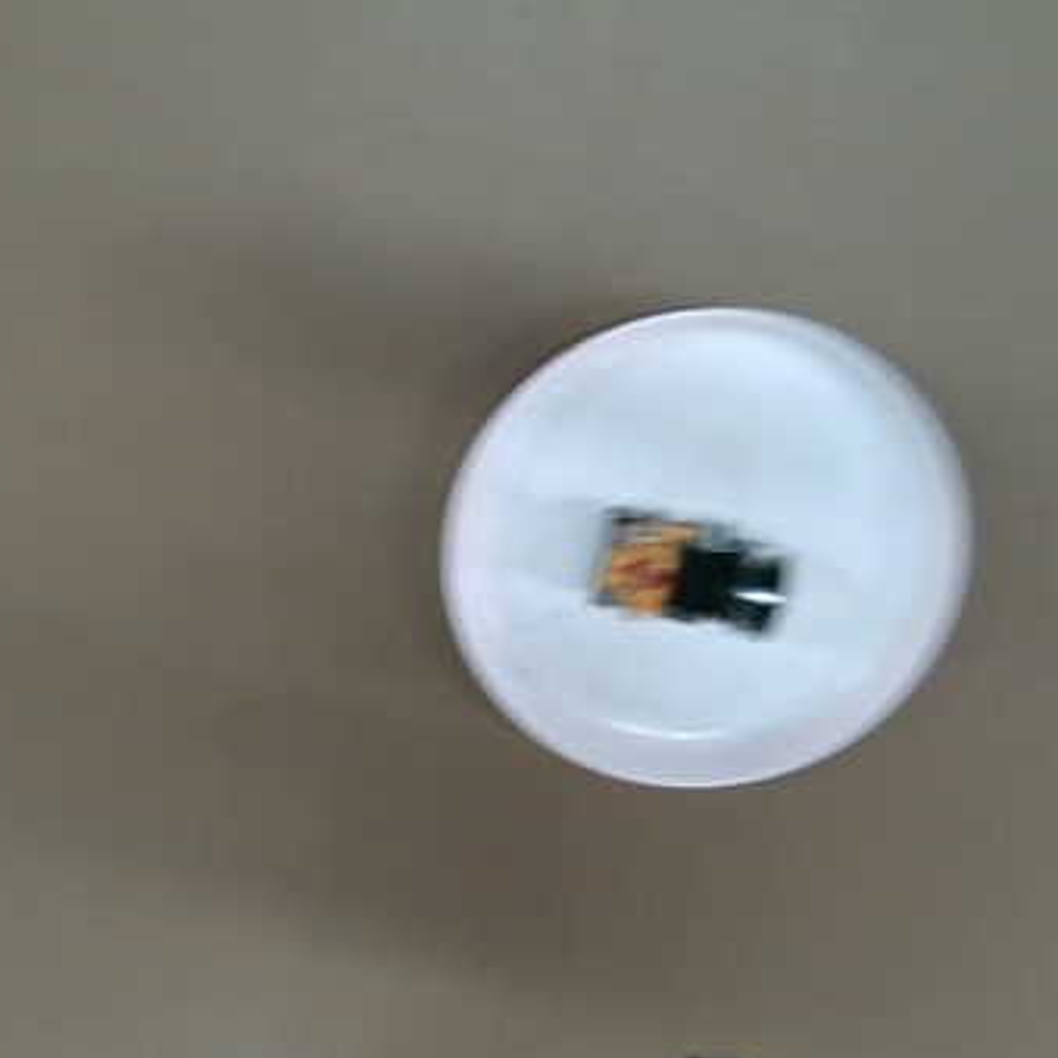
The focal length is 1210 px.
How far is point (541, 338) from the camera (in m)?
0.439
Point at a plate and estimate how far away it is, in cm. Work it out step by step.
Pixel: (756, 422)
Endpoints: (444, 547), (969, 547)
Size in the image = 969 - 444 = 525 px
True size: about 19.0 cm
Depth = focal length * true size / size in the image = 1210 * 19.0 / 525 = 43.8 cm
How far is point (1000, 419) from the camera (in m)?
0.430
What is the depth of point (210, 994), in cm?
57.6
